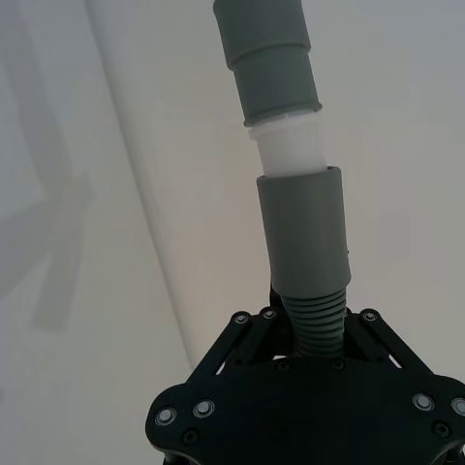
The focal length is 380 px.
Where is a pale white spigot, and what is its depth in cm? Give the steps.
Pixel: (288, 145)
Edges: (283, 115), (291, 174)
Size in the image = √((291 − 283)² + (174 − 115)²) = 60 px
Real size ≈ 2.0 cm
Depth = focal length × real size ÷ size in the image = 380 × 2.0 ÷ 60 = 12.7 cm
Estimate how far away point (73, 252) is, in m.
0.22
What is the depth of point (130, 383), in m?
0.25
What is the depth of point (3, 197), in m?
0.19
